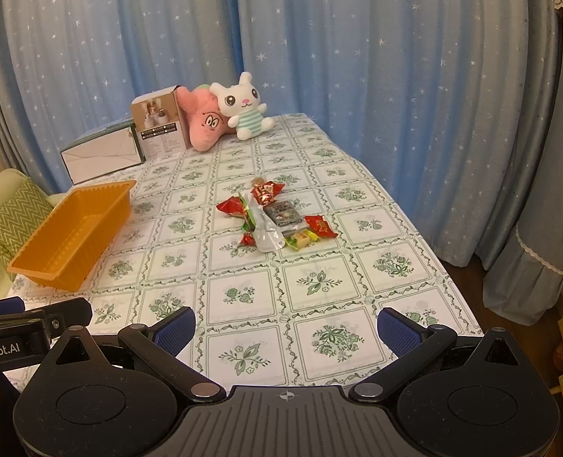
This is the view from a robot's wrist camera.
The range from the camera to the spot at (x=452, y=203) is 1.110 m.
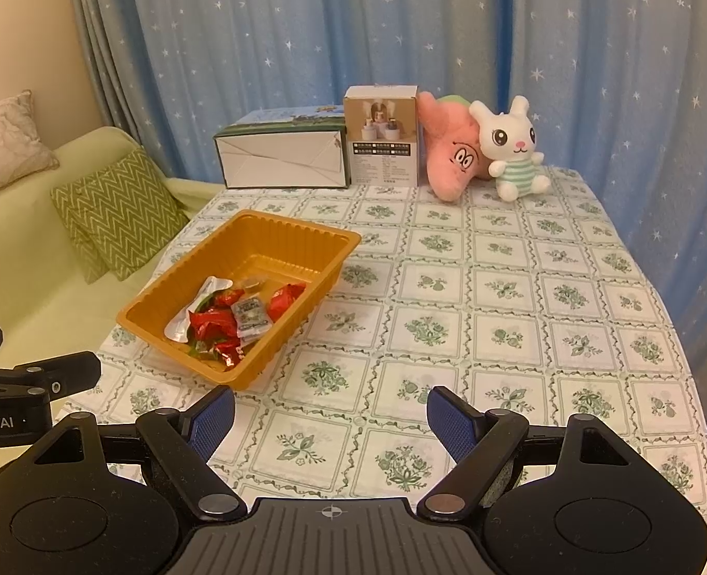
The range from the camera to the spot at (x=79, y=147) is 1.139 m.
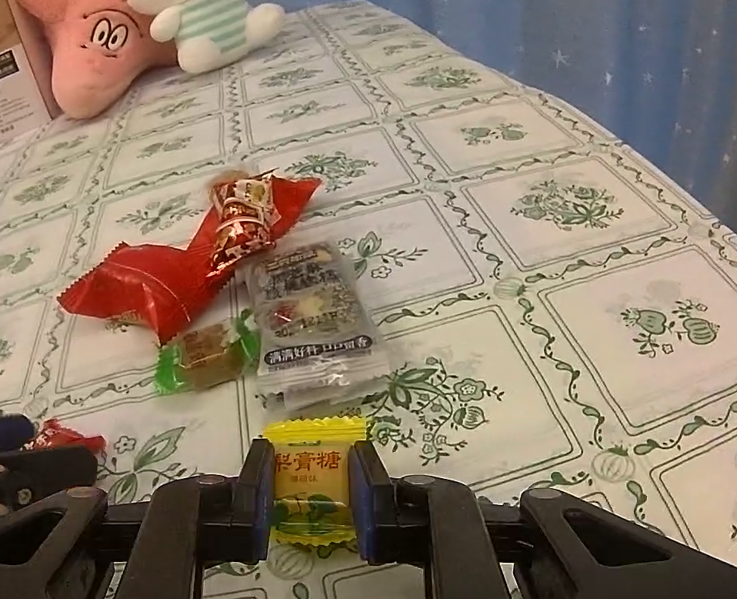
The range from the camera to the spot at (x=454, y=595) is 0.063 m.
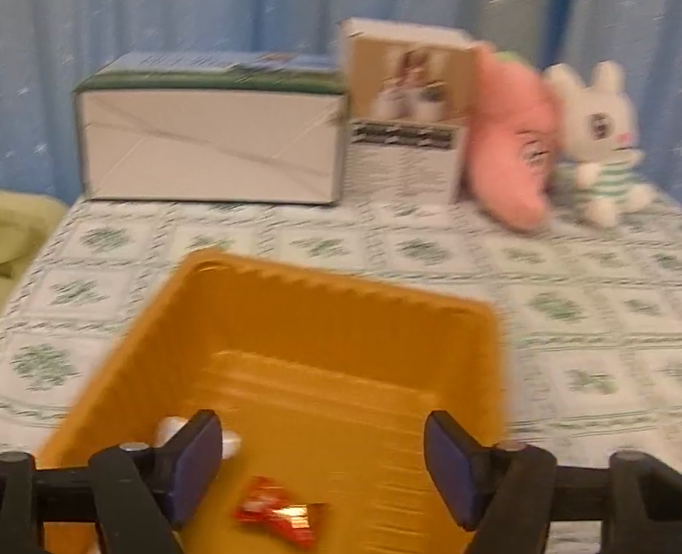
The range from the camera to the spot at (x=27, y=98) is 0.957 m.
